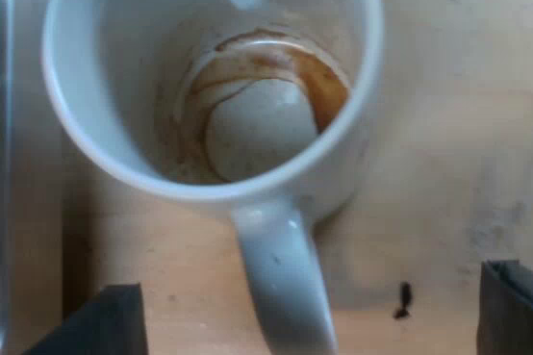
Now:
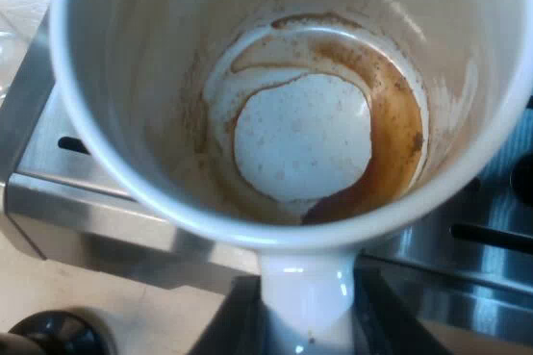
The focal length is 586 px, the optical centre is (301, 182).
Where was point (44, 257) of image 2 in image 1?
out of view
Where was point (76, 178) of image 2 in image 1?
out of view
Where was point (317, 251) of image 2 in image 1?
moved
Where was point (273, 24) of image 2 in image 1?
moved
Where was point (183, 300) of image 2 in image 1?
out of view
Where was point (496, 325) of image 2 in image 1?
out of view
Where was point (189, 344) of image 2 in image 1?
out of view
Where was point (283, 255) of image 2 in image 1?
moved
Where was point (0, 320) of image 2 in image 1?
out of view
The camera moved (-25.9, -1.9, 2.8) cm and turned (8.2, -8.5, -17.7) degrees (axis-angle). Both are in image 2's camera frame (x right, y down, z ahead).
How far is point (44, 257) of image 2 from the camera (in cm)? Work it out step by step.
Match in image 1: out of view, so can't triangulate
Depth by eye ≈ 24.4 cm
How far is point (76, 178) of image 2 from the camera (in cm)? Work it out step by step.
Match in image 1: out of view, so can't triangulate
Depth by eye ≈ 21.0 cm
